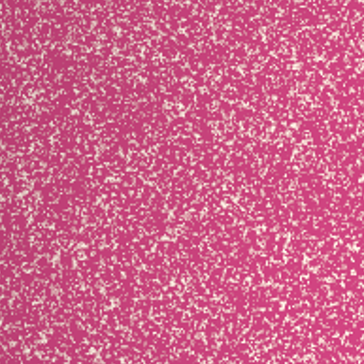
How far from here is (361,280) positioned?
0.855 feet

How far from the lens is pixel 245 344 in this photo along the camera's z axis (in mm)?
281

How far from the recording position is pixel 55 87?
32.2 centimetres

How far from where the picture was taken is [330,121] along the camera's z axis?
268 mm
